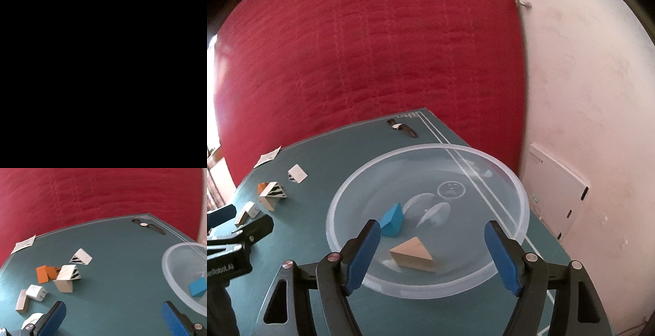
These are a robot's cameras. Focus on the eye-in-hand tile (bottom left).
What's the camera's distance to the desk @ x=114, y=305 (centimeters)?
about 18.1 centimeters
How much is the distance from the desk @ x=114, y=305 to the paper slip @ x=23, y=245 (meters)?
about 0.534 meters
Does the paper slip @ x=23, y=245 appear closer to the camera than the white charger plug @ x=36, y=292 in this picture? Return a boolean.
false
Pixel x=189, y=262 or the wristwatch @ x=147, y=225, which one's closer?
pixel x=189, y=262
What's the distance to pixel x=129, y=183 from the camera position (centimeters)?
about 52.0 centimeters
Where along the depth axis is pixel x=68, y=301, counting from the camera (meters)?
about 0.201 meters
